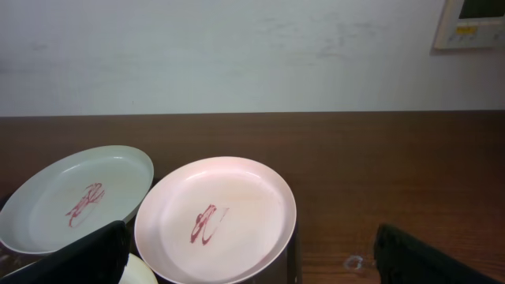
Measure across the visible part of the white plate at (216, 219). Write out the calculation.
True span: about 18.5 cm
Edges: (136, 220), (295, 220)
Apparent span = 295 - 136 = 159 px
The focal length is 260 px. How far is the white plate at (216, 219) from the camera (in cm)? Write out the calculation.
Depth = focal length * true span / apparent span = 260 * 18.5 / 159 = 30.3 cm
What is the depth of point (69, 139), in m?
0.56
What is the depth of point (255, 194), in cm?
34.2
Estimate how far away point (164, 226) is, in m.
0.31
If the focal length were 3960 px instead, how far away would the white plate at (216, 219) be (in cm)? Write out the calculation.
Depth = focal length * true span / apparent span = 3960 * 18.5 / 159 = 460.8 cm
